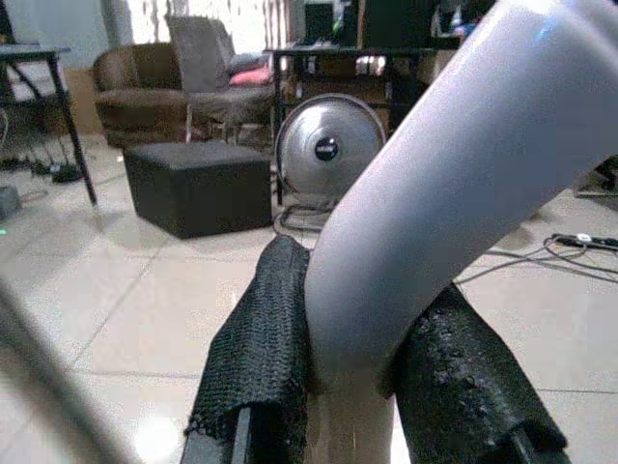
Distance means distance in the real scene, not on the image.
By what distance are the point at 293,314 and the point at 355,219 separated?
0.019 metres

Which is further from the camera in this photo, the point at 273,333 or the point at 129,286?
the point at 129,286

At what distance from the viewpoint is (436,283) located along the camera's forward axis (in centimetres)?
6.2

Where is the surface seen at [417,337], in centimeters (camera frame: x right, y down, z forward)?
(1.8, 1.8, 6.3)

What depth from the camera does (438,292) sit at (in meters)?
0.065

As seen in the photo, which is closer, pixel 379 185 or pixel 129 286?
pixel 379 185

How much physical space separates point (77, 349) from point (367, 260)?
3.533 feet

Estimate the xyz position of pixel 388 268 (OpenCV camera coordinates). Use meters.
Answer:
(0.012, 0.006, 0.061)

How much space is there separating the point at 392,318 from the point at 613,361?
1.104 meters

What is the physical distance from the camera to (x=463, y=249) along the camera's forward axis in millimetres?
61

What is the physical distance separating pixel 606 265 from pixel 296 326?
1495mm

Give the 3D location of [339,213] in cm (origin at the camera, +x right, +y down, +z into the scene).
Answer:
(0.5, -0.3, 6.9)

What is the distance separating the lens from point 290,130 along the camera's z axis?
1413mm

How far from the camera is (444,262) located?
6.1cm

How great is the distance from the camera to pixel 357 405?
7.4 cm

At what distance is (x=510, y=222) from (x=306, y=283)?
3.6cm

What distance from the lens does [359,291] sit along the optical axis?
2.48 inches

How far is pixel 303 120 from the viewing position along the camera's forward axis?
139.7 cm

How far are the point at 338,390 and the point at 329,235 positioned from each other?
2.9cm

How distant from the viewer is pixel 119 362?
90.2 cm

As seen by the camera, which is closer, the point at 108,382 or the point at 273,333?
the point at 273,333
